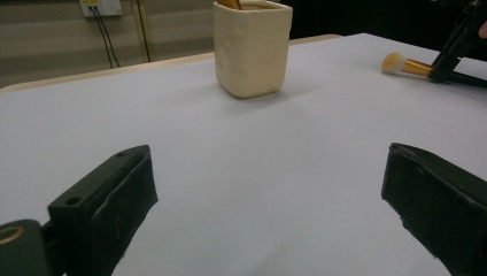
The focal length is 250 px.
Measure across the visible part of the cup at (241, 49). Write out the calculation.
Real size: about 9.6 cm
Edge pixels: (214, 49), (287, 49)
Size in the image = 287 - 214 = 73 px
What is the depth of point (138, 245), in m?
0.163
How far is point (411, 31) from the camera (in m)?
1.045
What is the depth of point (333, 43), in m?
0.586
